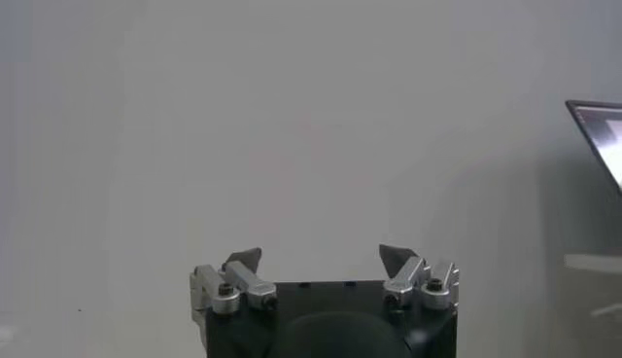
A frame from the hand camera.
Distance between pixel (155, 194) and pixel (375, 152) please
Measure in metres. Answer: Approx. 0.365 metres
Distance between pixel (185, 329) and pixel (135, 218) please
Measure in metres. Answer: Approx. 0.189 metres
Distance between pixel (188, 81) and pixel (359, 81) please
Measure in metres. Answer: Approx. 0.293 metres
Pixel (157, 119) closer than 0.9 metres to the lens? Answer: Yep
Depth estimate for pixel (185, 329), please. Measure in metres. Answer: Approx. 0.481 metres
Distance of pixel (188, 81) from the lens? Measure in metres. Answer: Approx. 0.543 metres
How far back from the lens is pixel (375, 152)? Measure in metres. Answer: Approx. 0.539 metres
